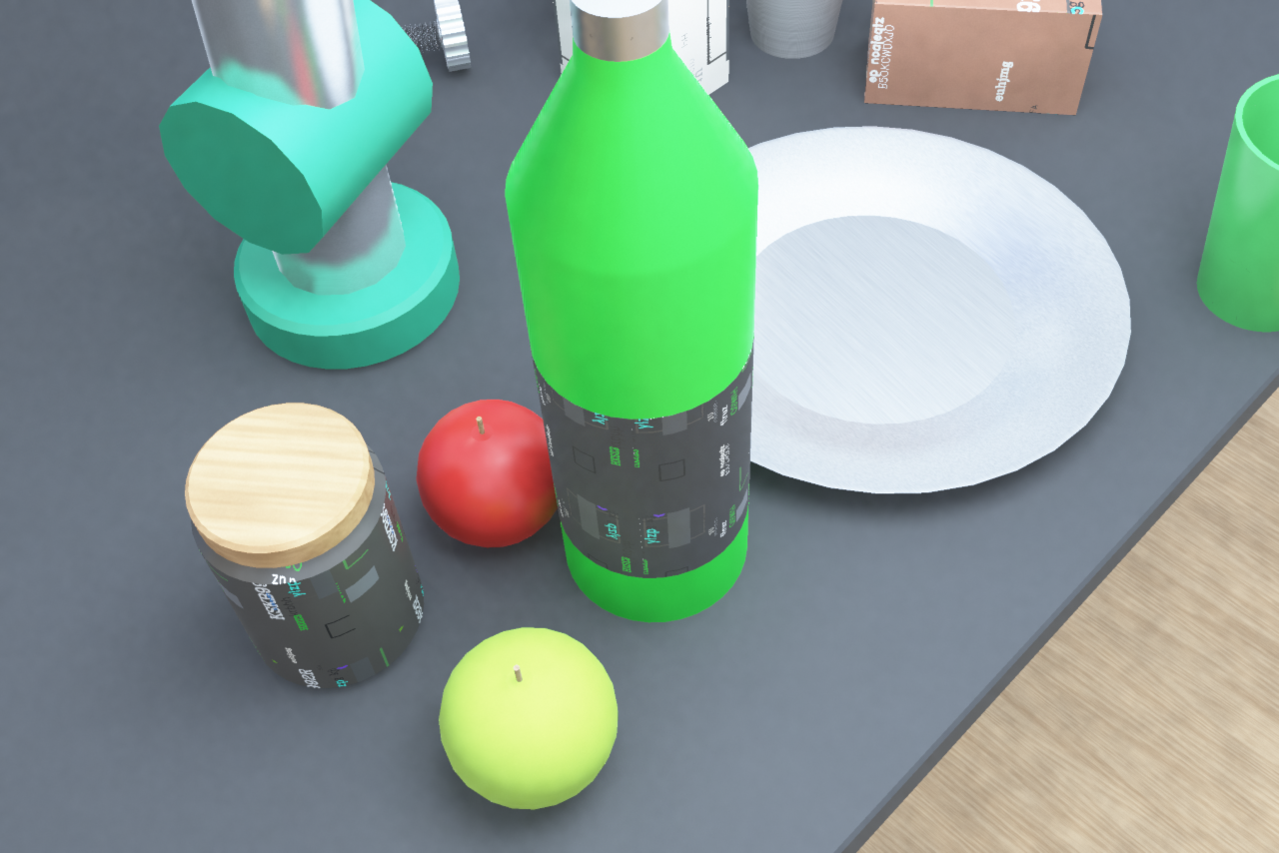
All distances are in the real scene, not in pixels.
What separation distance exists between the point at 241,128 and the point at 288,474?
17.0cm

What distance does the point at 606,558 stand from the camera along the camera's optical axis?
0.592 m

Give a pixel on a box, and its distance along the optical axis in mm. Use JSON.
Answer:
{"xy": [981, 53], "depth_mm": 799}

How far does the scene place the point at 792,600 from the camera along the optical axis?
0.630 m

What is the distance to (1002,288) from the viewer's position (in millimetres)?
737

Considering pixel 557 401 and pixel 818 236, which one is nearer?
pixel 557 401

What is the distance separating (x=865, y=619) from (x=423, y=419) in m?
0.251

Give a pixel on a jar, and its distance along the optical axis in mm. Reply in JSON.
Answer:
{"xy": [306, 543], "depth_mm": 525}

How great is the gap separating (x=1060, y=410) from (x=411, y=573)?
325 mm

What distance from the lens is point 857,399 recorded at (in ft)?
2.282

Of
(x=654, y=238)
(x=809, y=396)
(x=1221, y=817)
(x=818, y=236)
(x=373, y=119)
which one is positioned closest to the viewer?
(x=654, y=238)

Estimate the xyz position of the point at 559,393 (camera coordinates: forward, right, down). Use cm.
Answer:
(51.2, -3.0, -1.3)

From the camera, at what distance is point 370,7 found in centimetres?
65.1

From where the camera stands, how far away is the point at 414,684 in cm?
61.3

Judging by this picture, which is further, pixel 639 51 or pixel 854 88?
pixel 854 88

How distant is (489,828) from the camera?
571 mm

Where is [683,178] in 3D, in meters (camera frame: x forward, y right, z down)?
(0.433, 0.014, -0.080)

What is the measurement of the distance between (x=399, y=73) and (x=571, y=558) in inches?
9.78

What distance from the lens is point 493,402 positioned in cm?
63.5
